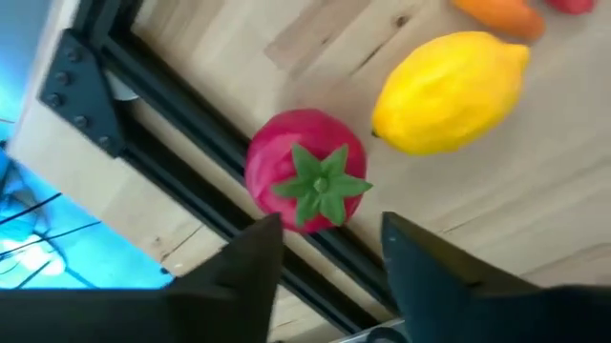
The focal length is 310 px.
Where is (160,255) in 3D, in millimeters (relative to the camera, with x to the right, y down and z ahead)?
(-147, 81, 307)

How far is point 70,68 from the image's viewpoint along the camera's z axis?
187 millimetres

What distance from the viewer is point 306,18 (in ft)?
0.551

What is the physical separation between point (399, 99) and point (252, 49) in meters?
0.095

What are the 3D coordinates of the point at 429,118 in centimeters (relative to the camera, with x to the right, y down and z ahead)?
(5.3, -2.5, 13.6)

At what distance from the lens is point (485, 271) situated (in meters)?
0.064

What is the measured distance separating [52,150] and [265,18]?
22.4 cm

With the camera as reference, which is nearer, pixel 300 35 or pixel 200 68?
pixel 300 35

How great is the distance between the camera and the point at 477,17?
0.143m

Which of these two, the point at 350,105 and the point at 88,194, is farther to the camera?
the point at 88,194

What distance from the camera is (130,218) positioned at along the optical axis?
28.8cm

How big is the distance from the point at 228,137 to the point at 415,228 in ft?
0.470

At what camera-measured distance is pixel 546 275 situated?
222 millimetres

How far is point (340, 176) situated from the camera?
14.6cm

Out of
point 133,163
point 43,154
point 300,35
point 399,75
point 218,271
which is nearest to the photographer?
point 218,271

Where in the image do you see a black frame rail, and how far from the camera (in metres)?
(196, 120), 0.194 metres

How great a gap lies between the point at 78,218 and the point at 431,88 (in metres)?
2.178

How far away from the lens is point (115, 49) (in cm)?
18.1
